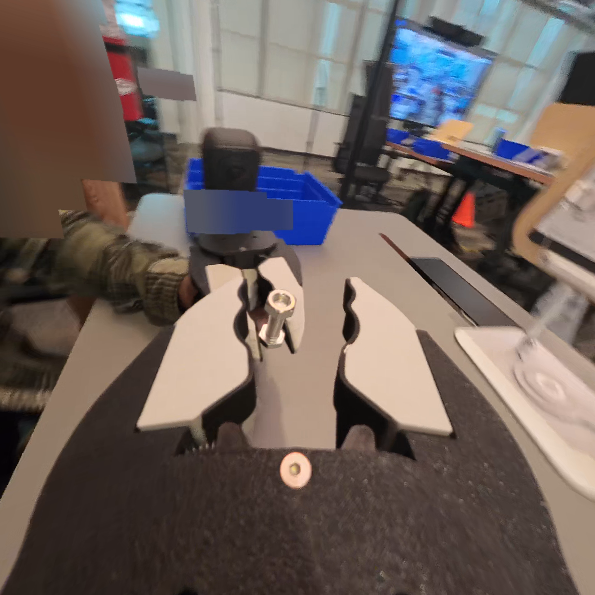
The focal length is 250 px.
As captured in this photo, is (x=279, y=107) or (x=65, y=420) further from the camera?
(x=279, y=107)

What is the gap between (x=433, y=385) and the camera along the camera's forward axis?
0.235ft

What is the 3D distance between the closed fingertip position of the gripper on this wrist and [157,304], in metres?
0.232

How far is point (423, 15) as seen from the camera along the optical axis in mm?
3851

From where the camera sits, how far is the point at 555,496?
25.3cm

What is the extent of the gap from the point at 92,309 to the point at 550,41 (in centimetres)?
806.0

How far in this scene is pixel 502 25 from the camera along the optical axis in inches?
168.61

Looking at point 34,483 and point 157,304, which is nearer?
point 34,483

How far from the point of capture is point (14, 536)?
16.9 centimetres

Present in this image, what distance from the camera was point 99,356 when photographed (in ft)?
0.905

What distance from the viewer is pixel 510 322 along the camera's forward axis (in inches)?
18.65

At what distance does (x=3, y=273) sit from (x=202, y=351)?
1.279 ft

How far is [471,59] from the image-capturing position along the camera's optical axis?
342.2cm

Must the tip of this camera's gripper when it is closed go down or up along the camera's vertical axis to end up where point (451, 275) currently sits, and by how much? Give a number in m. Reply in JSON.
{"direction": "up", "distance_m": 0.041}

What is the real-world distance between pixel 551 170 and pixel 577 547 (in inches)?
85.82

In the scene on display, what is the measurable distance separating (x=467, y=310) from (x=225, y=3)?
5088 millimetres

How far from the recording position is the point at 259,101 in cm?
407.9

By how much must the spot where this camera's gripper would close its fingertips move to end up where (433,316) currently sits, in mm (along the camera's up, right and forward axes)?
(-43, 243, 302)

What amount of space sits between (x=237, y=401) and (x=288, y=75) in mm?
5367

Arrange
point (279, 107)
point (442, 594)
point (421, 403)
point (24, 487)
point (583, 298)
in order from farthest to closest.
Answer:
point (279, 107) → point (583, 298) → point (24, 487) → point (421, 403) → point (442, 594)

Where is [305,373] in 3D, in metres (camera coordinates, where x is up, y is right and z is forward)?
(-0.094, 0.009, 0.308)

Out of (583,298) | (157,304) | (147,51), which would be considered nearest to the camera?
(157,304)

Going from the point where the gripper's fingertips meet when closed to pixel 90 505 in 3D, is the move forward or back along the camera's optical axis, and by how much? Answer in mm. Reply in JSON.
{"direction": "back", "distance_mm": 96}

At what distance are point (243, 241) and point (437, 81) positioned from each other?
191.72 inches

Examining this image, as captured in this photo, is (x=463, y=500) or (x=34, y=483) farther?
(x=34, y=483)

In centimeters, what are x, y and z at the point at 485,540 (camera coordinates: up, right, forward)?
(-4.0, 3.1, 4.1)

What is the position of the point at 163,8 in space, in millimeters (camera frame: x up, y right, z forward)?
(3556, -1647, 3075)
